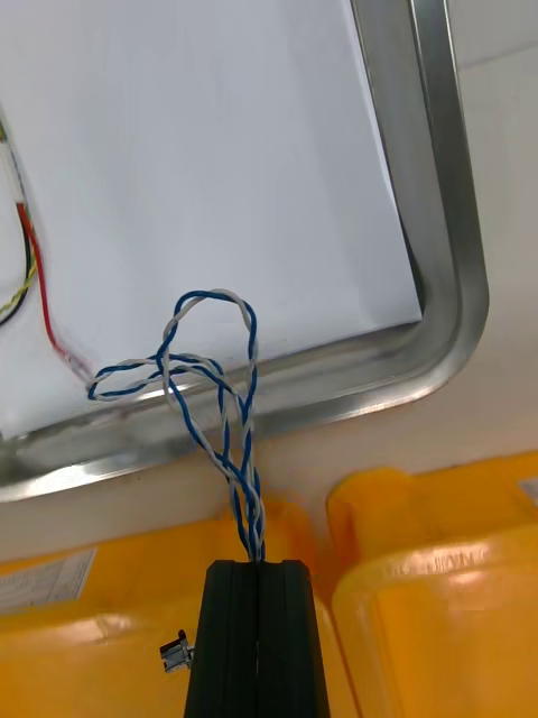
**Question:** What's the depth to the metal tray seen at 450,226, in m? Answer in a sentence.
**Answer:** The depth is 0.159 meters.

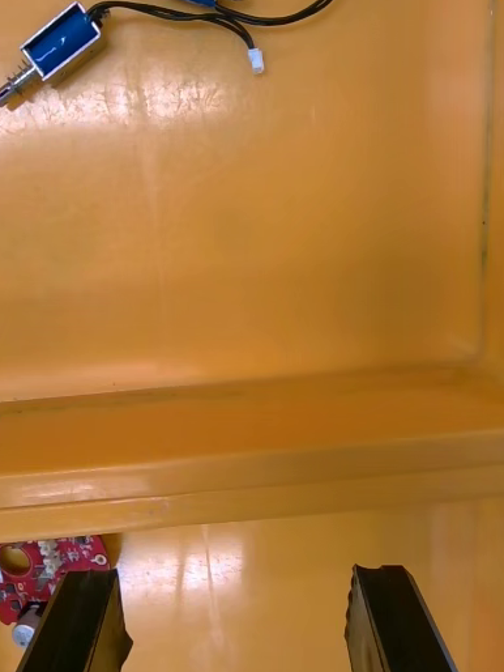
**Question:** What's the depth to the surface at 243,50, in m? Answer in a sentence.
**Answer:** The depth is 0.216 meters.

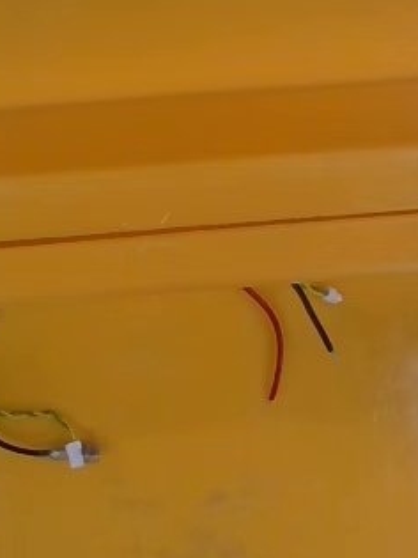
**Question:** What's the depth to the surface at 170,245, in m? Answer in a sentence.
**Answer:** The depth is 0.161 meters.

